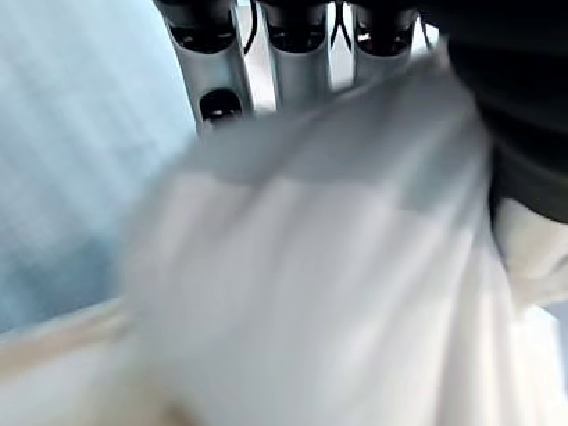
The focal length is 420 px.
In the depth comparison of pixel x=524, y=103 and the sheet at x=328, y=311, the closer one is pixel x=524, y=103.
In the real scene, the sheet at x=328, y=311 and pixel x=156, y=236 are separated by 0.05 m, point to point.
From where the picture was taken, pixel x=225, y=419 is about 0.11 m away.
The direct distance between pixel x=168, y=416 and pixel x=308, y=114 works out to 0.09 m.
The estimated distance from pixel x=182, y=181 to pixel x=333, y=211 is 0.04 m.
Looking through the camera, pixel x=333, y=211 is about 0.10 m away.
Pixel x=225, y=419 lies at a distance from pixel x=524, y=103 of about 0.10 m.
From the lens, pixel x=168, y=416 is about 0.11 m away.
